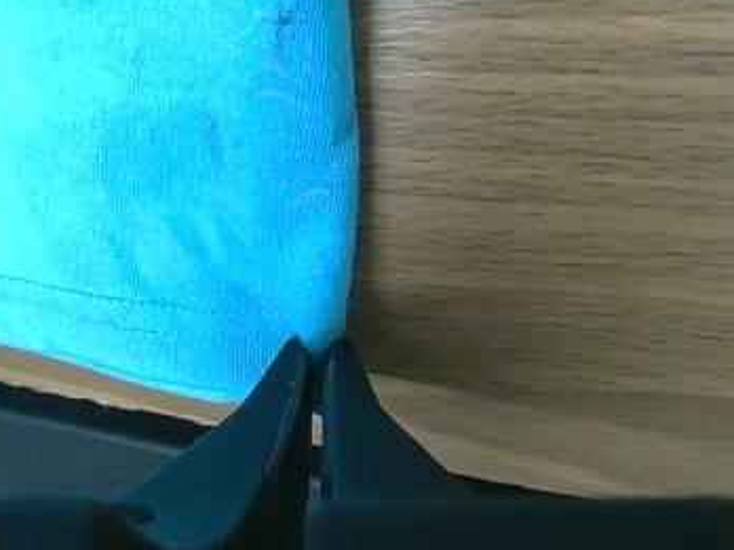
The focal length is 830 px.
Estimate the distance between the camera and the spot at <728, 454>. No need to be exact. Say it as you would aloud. Fourteen centimetres
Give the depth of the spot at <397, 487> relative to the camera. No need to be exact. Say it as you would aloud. Eight centimetres
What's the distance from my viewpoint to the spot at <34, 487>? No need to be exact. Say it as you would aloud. Twenty-three centimetres
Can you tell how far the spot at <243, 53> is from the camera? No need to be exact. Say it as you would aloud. Eleven centimetres
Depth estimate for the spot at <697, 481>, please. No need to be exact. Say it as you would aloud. Fourteen centimetres
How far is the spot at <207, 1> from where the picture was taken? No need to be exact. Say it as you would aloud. Eleven centimetres
